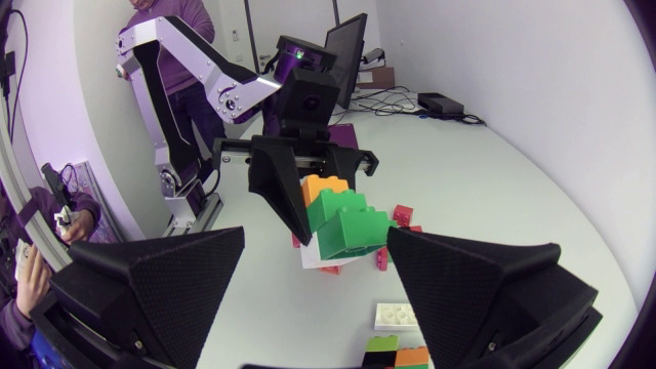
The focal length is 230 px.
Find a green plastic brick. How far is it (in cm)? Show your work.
Pixel: (350, 200)
Opposite edges: (308, 215), (356, 192)
Span in the image = √((356 − 308)² + (215 − 192)²) = 53 px
True span ≈ 3.4 cm
Distance = focal length × true span / span in the image = 230 × 3.4 / 53 = 14.8 cm
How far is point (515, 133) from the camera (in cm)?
57.7
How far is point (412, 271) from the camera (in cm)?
8.4
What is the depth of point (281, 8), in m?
2.172
